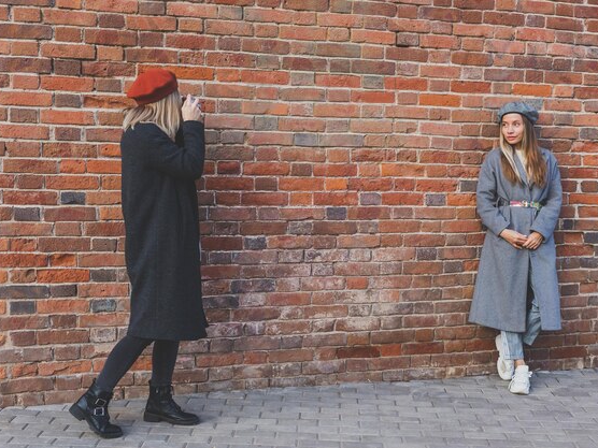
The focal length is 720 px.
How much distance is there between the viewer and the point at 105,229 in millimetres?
4471

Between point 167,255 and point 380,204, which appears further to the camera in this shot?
point 380,204

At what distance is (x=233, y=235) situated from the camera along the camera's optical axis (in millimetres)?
4705

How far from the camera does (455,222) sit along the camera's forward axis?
5.08m

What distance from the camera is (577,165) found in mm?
5265

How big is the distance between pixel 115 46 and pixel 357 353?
8.40 feet

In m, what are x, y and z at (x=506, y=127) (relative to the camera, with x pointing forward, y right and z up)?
(4.88, 1.39, 0.65)

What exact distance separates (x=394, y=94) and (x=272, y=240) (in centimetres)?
128

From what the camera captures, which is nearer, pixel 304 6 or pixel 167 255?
pixel 167 255

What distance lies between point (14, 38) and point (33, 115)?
460mm

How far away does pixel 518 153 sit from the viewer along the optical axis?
493 centimetres

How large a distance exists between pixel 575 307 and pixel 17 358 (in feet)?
12.7

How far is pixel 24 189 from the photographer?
433cm

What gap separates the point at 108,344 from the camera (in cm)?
454

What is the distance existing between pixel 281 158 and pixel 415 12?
1.35 meters

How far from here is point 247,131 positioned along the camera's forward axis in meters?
4.66

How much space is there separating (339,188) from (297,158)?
35 centimetres

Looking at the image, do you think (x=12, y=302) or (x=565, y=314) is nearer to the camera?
(x=12, y=302)

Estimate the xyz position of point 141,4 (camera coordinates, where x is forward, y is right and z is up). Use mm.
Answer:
(4428, -966, 1344)

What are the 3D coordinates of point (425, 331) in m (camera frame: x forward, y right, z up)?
(5.08, 0.88, -0.75)

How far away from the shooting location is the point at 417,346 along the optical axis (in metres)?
5.09
